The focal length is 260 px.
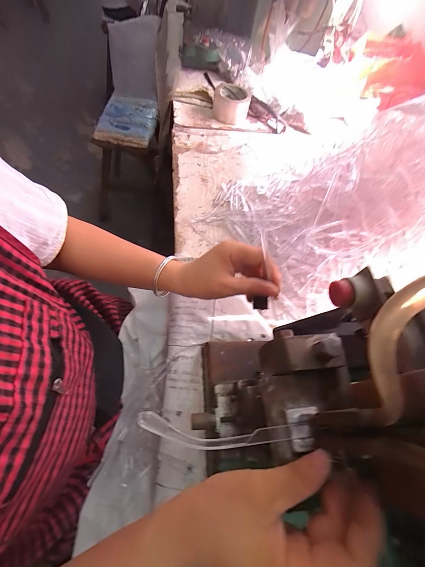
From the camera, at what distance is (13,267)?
25.0cm

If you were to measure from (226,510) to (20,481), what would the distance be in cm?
17.7

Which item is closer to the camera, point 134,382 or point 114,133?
point 134,382

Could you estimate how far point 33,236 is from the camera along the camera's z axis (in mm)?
290

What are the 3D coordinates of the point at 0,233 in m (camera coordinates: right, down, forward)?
(-0.193, -0.045, 0.231)

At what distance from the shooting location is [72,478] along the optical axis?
378mm

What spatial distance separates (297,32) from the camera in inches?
32.63

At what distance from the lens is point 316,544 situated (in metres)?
0.16

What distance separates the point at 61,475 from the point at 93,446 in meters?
0.10

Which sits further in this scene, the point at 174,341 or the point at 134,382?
the point at 134,382

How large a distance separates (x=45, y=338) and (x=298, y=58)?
1.09m

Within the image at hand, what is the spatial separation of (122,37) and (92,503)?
2.06 m

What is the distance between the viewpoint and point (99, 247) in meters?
0.38

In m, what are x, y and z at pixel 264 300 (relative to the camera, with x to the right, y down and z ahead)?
(0.070, 0.024, 0.351)

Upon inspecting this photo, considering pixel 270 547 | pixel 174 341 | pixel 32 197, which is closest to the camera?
pixel 270 547

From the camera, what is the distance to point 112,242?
390mm

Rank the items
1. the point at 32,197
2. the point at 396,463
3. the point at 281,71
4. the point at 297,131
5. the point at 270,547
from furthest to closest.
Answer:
the point at 281,71 → the point at 297,131 → the point at 32,197 → the point at 270,547 → the point at 396,463

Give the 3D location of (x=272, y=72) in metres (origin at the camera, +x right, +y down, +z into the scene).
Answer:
(0.216, -0.761, 0.950)

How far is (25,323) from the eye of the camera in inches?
9.48

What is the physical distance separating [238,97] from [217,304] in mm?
652

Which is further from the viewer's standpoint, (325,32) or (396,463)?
(325,32)

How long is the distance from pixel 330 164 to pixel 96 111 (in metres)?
2.10

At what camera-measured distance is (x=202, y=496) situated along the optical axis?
187mm
